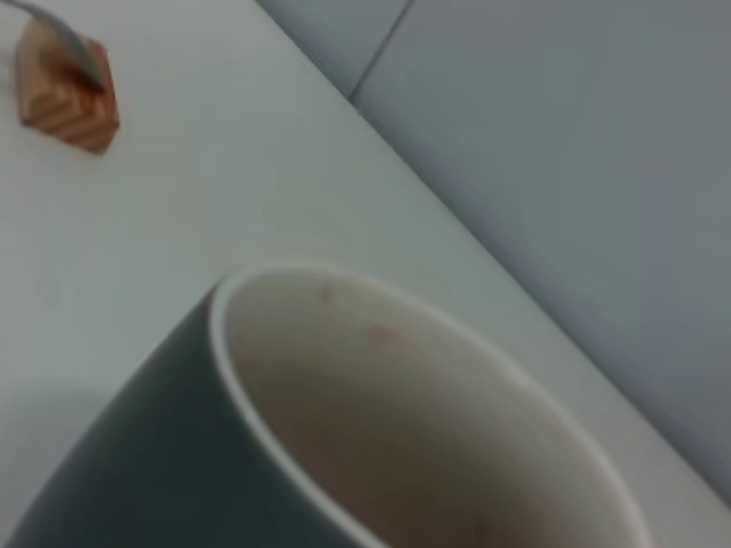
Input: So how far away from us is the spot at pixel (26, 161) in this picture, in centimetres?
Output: 36.8cm
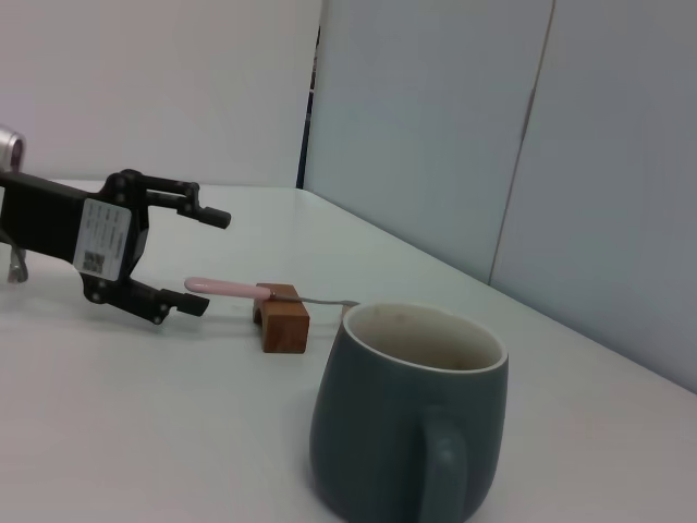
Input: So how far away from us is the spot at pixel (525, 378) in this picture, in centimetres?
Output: 49.1cm
